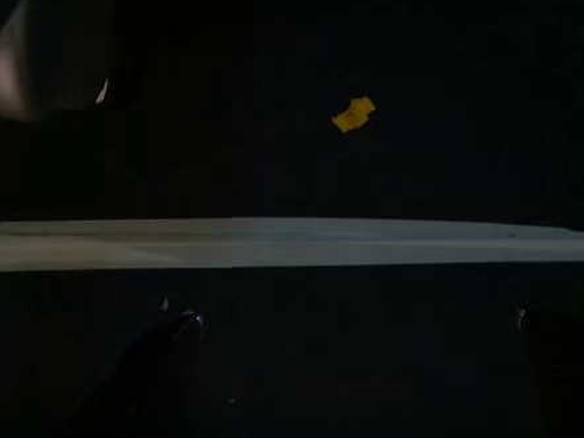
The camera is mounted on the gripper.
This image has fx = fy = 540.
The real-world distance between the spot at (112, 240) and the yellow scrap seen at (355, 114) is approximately 285 millimetres.
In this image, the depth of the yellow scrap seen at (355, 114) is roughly 550 millimetres.
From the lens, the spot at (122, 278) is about 583 millimetres away.
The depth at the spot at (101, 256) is 576 millimetres.
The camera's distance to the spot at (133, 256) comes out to 582 millimetres.
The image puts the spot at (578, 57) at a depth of 555 millimetres.
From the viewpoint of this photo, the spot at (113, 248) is 579 millimetres away.
